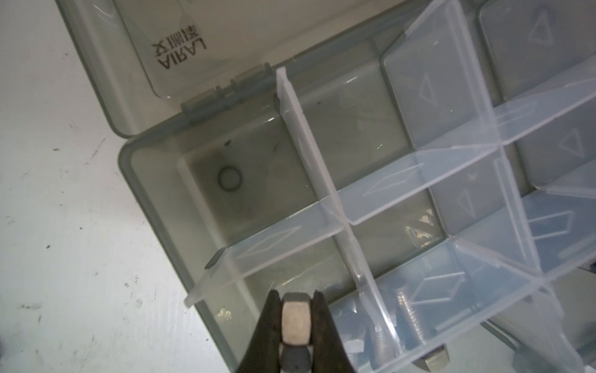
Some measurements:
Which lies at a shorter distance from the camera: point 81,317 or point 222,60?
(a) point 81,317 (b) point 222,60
(b)
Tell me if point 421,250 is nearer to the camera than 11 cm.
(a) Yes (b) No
(b)
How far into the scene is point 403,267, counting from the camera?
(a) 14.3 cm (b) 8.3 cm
(a)
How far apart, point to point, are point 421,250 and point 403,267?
1.9 cm
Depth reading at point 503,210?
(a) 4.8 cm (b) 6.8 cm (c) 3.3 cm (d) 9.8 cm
(d)
